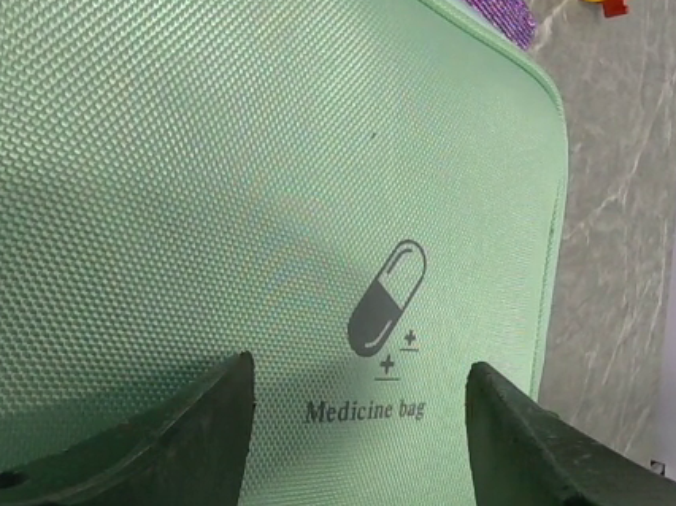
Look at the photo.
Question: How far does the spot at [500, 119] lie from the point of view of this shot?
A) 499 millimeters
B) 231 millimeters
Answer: B

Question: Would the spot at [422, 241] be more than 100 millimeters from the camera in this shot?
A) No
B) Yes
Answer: B

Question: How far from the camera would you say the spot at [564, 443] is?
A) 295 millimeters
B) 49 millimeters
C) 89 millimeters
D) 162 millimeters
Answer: C

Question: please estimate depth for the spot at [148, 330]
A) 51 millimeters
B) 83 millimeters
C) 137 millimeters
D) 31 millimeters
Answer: C

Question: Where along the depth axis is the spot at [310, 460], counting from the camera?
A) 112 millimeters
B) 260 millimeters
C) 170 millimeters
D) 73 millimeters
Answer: C

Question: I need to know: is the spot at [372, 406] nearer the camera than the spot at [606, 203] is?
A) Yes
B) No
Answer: A

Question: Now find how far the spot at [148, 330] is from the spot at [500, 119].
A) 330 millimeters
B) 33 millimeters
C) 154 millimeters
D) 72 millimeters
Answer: C

